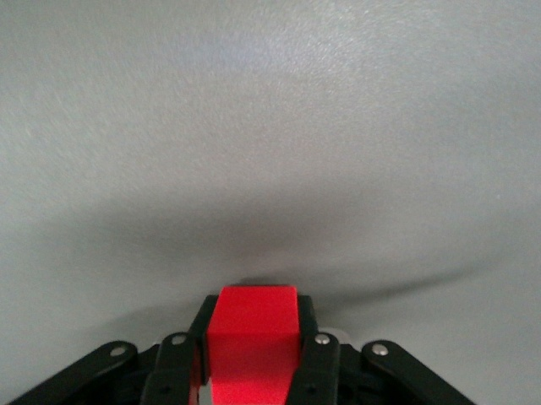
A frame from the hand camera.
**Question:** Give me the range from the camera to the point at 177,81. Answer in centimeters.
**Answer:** 14.2 centimeters.

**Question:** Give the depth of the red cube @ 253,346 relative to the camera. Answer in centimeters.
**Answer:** 11.6 centimeters.

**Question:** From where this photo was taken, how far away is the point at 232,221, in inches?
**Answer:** 6.1 inches.

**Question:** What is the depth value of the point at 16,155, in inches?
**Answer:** 5.8 inches.

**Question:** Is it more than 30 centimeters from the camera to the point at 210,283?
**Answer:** No.

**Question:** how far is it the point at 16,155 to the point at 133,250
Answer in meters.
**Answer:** 0.068 meters.

